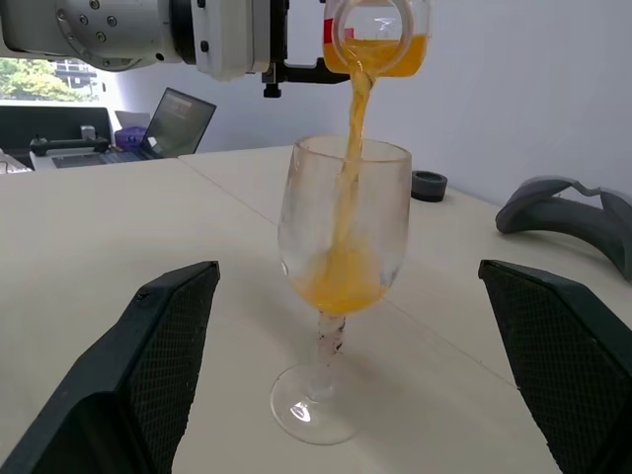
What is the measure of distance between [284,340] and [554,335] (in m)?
0.258

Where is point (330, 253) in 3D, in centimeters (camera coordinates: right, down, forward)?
(0.9, 0.8, 18.4)

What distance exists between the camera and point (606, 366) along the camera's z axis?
0.060 m

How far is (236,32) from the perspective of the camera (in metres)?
0.210

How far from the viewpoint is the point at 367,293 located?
0.194 m

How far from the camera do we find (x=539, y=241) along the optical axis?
552mm

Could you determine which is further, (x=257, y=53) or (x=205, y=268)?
(x=257, y=53)

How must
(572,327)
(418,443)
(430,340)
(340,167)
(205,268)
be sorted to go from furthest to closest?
1. (430,340)
2. (418,443)
3. (340,167)
4. (205,268)
5. (572,327)

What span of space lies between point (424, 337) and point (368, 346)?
0.177 feet

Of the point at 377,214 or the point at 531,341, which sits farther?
the point at 377,214

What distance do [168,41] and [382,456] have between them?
0.284 m

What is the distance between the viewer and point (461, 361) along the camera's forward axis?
0.312 m

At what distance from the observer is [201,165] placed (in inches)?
27.79

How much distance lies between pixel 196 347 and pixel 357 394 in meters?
0.214

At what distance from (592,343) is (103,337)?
8.1 centimetres

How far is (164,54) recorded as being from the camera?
244 millimetres

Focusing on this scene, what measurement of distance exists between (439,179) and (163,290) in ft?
2.143

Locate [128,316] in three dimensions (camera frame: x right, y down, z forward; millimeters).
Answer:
(-33, 14, 69)

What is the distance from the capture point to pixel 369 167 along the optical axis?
167 millimetres

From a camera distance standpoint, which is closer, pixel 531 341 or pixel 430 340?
pixel 531 341

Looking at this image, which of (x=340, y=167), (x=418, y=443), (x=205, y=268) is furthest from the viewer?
(x=418, y=443)

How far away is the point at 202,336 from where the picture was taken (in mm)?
91

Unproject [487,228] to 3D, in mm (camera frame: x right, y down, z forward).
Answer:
(258, -11, 573)
